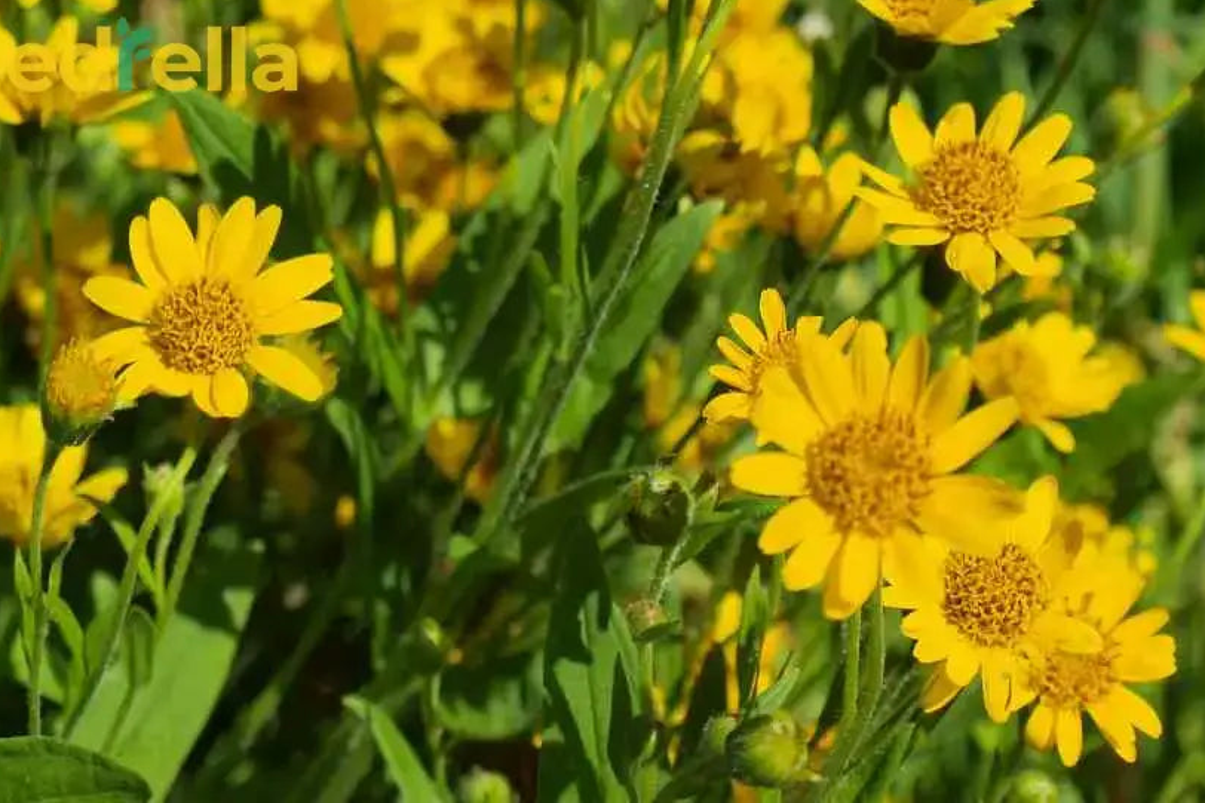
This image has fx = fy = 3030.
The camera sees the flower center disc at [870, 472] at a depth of 0.408 metres.
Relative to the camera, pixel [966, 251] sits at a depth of 0.455 metres.
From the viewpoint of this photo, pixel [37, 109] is 0.514 metres away.
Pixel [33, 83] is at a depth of 0.514 metres.
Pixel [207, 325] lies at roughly 0.452 metres from the camera.
